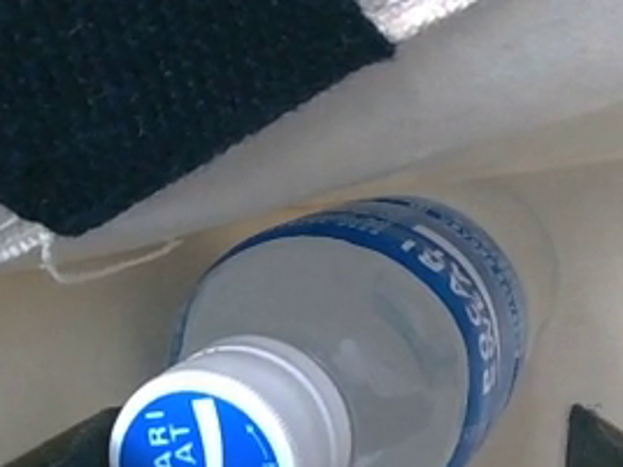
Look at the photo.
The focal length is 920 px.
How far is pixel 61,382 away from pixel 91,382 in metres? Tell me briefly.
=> Estimated: 0.008 metres.
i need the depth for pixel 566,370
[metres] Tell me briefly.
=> Estimated at 0.306 metres.
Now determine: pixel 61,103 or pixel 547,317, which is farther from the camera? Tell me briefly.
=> I think pixel 547,317.
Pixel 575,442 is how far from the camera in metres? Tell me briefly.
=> 0.131 metres, roughly.
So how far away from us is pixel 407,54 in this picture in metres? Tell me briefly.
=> Looks like 0.087 metres.
